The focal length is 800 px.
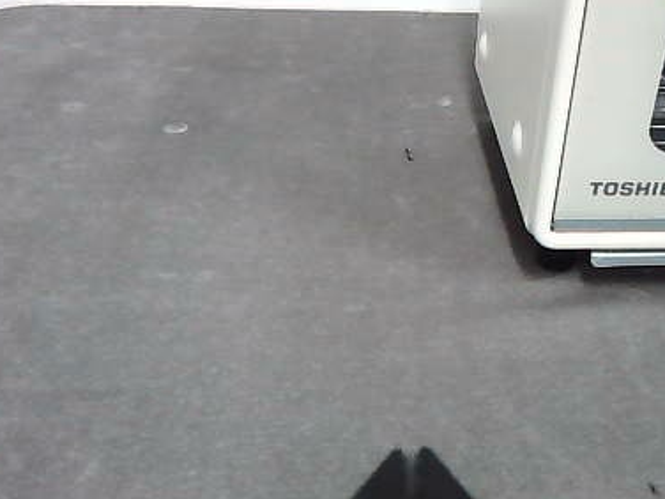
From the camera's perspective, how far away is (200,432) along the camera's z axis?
29.2cm

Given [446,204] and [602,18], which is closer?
[602,18]

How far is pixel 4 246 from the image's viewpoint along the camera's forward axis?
400mm

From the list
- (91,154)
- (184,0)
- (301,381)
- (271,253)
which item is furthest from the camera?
(184,0)

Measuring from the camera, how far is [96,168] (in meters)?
0.47

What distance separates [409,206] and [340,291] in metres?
0.08

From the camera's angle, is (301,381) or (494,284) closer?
(301,381)

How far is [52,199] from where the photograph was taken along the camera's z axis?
0.44 m

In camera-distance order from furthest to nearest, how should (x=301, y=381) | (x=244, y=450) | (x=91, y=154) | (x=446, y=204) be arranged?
(x=91, y=154)
(x=446, y=204)
(x=301, y=381)
(x=244, y=450)

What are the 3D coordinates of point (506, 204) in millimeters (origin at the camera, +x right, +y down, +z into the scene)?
(94, -24, 426)

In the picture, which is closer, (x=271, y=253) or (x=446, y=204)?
(x=271, y=253)

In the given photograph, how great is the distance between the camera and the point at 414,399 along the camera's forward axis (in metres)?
0.30

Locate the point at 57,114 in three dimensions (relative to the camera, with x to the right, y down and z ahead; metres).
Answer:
(-0.173, -0.085, 0.534)

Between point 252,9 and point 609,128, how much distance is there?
47.4cm

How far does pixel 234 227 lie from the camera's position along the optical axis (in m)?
0.41

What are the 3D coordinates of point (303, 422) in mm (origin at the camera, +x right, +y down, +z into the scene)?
(-11, 63, 295)

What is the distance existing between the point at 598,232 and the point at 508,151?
0.224 feet

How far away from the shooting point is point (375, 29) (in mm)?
674

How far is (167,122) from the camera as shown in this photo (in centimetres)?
51.9

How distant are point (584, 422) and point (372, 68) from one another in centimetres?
37.3

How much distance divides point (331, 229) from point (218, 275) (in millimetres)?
65

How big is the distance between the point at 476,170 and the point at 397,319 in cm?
15.0

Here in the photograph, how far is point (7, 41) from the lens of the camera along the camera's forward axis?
0.65m
